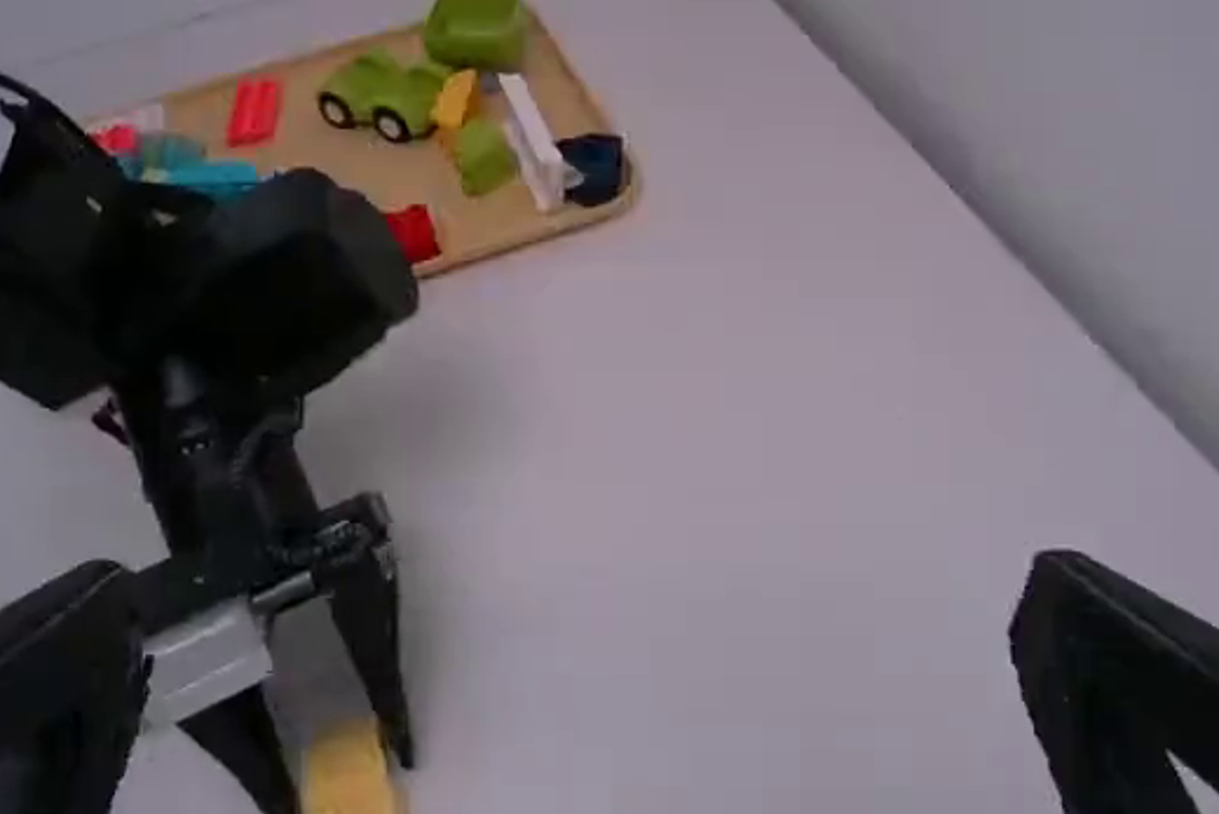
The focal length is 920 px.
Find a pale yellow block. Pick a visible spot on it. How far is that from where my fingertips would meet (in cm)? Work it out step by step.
Where the fingertips would meet: at (584, 608), depth ~ 9.5 cm
Pale yellow block: at (348, 782), depth ~ 35.1 cm
Forward = object depth - fingertip depth = 35.1 - 9.5 = 25.6 cm
Right of the fingertips ~ -8.9 cm
Down from the fingertips ~ 16.2 cm
Distance = sqrt(forward**2 + right**2 + down**2) = sqrt(25.6**2 + (-8.9)**2 + 16.2**2) = 31.6 cm
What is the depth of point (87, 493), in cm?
46.3
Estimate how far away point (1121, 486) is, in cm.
40.8
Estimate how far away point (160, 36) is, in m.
0.784
